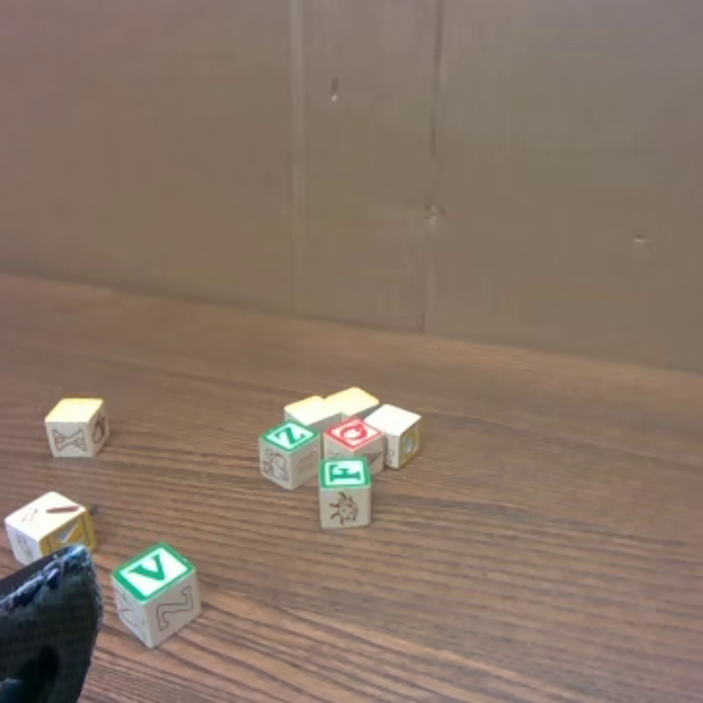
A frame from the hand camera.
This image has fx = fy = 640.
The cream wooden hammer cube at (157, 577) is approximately 1.6 inches in width.
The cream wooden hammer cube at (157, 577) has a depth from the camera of 12.0 inches.
